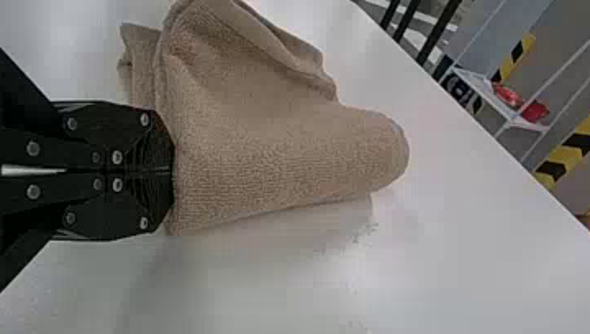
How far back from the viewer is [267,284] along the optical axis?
209 millimetres

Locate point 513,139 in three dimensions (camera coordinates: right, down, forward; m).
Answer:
(1.272, -0.157, 2.043)

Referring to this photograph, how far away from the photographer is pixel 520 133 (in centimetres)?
200.6

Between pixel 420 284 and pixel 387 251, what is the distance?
0.102 feet

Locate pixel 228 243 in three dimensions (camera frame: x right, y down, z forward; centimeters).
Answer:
(-4.2, 4.8, 22.4)

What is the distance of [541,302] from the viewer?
0.887ft

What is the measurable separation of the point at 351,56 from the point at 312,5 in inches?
8.32

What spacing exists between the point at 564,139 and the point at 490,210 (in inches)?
75.05

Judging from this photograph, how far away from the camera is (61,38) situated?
34.8 centimetres

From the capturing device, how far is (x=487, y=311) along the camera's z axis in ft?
0.798

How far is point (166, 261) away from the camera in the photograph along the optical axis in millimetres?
203

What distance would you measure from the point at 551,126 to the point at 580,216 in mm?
934

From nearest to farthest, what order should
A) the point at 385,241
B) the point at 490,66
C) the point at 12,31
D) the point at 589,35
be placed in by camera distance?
the point at 385,241 < the point at 12,31 < the point at 589,35 < the point at 490,66

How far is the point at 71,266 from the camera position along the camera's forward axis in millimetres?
185

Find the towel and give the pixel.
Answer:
(274, 149)

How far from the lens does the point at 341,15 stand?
73.1cm

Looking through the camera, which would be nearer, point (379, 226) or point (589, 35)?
point (379, 226)

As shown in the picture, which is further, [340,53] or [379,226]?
[340,53]
